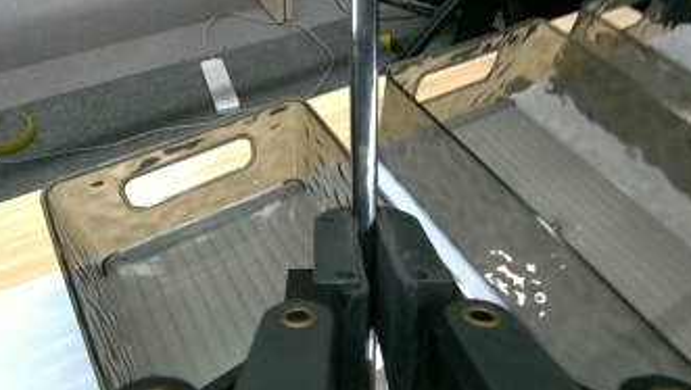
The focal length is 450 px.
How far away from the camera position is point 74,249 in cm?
22.9

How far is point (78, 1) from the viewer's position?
1.75 metres

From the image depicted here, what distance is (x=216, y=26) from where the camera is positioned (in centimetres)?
169.3

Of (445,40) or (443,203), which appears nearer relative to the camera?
(443,203)

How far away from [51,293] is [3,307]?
2.7 cm

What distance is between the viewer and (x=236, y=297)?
27.4 centimetres

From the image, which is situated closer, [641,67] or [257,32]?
[641,67]

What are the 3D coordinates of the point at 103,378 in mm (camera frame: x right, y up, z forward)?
(-95, -72, 170)

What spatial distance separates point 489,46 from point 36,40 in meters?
1.76

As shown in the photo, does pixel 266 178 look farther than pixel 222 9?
No

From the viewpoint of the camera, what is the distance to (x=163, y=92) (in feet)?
4.68

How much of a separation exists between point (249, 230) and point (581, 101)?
0.896 ft

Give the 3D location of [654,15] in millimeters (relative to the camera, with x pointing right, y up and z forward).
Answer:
(307, 178, 468)

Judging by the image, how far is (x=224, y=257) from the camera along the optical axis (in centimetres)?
29.2

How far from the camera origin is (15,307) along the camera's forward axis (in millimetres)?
259

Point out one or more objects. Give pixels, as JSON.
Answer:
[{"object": "metal chopstick", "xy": [364, 88]}]

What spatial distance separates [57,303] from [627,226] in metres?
0.39

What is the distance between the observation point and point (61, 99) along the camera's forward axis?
137.7cm
